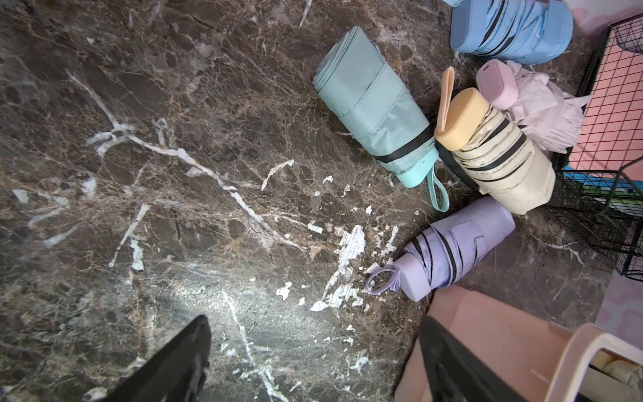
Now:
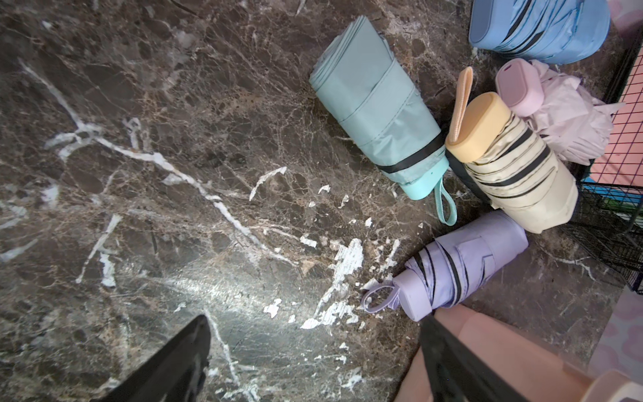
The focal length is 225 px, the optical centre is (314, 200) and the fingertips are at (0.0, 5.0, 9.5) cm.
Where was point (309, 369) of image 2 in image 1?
[319, 351]
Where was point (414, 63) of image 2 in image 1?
[403, 66]
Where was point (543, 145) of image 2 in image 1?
[519, 133]
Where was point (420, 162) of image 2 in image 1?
[412, 151]
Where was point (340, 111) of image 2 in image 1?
[340, 108]
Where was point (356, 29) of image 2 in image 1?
[352, 37]
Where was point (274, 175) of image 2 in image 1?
[283, 167]
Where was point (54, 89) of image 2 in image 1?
[94, 94]
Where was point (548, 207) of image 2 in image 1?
[529, 188]
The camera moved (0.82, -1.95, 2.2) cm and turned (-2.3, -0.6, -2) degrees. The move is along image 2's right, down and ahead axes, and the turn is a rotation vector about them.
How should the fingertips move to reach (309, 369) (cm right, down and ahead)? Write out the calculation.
Match in image 1: (319, 351)
Lens distortion: small
With the camera's turn undone = (319, 351) rotated by (2.3, 0.6, 2) degrees = (316, 338)
Disparity in y = 338 - 369 = -31 px
Pixels from centre = 338 - 200 = 138 px
Depth = (focal length × move down - pixels from centre × move ahead) / disparity = (225 × (-1.95) - 138 × 2.2) / (-31) = (-438.75 - 303.6) / (-31) = -742.35 / (-31) = 23.9 cm
Right of the camera ≈ -0.4 cm
Down from the camera ≈ 16.8 cm
Offset = (right, down, depth) - fingertips = (-0.4, 16.8, 23.9) - (0.0, 5.0, 9.5) = (-0.4, 11.8, 14.4) cm
Would the fingertips close on that exact spot? no
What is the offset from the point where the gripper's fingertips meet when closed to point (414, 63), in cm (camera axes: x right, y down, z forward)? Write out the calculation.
Match in image 1: (403, 66)
Lens distortion: small
With the camera's turn undone = (403, 66) rotated by (2.3, 0.6, 2) degrees = (413, 56)
Disparity in y = 56 - 63 = -7 px, too small to triangulate
Depth by eye ≈ 22.7 cm
Right of the camera ≈ 10.1 cm
Down from the camera ≈ -13.0 cm
Offset = (right, down, depth) - fingertips = (10.1, -13.0, 22.7) - (0.0, 5.0, 9.5) = (10.1, -18.0, 13.2) cm
Would the fingertips close on that exact spot? no
